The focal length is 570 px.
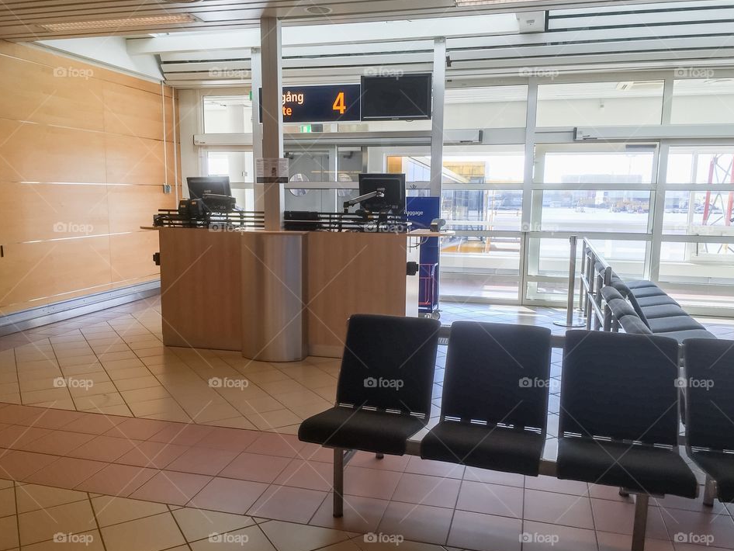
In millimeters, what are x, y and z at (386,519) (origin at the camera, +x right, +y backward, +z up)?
(86, -2556, -1104)

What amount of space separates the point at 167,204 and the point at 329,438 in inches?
268

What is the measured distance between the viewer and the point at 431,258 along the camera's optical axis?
659cm

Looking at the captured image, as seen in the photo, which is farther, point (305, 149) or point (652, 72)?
point (305, 149)

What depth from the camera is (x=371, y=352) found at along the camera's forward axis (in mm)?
2865

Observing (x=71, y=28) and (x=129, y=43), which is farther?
(x=129, y=43)

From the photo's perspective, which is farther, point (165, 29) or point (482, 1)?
point (165, 29)

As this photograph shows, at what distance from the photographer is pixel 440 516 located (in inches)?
102

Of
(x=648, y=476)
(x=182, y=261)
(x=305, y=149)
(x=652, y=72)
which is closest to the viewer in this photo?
(x=648, y=476)

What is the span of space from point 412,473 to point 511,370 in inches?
32.8

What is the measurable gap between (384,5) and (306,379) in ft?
10.3

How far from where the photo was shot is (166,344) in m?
5.46

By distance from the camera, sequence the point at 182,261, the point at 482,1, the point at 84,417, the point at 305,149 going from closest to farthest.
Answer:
the point at 84,417 → the point at 482,1 → the point at 182,261 → the point at 305,149

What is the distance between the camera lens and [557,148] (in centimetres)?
722

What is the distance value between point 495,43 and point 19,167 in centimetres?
531

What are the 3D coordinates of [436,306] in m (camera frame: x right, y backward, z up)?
(0.83, -6.73, -0.37)

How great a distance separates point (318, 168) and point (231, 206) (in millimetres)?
2793

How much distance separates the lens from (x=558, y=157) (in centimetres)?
724

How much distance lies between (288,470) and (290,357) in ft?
6.55

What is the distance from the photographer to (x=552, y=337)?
8.78 ft

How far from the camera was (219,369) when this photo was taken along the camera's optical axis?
477 cm

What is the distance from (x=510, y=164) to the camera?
291 inches

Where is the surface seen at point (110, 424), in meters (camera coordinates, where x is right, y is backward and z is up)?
(-1.63, -3.60, -0.95)
